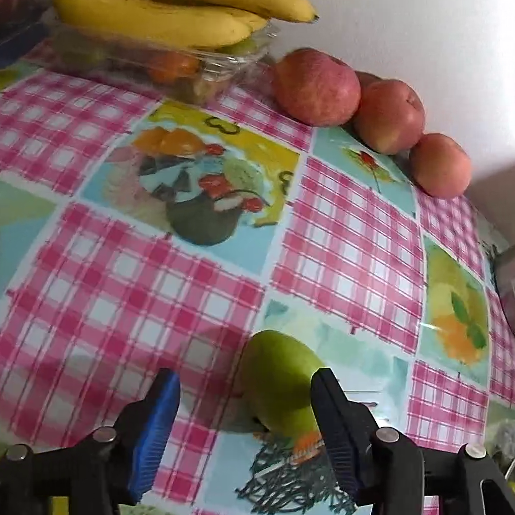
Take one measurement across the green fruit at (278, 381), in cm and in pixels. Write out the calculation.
Physical size: about 4.5 cm
Edge pixels: (273, 432), (284, 333)
Size in pixels = sqrt((284 - 273)^2 + (432 - 333)^2) = 100 px
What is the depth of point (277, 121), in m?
0.235
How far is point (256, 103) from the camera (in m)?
0.237
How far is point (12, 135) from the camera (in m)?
0.149
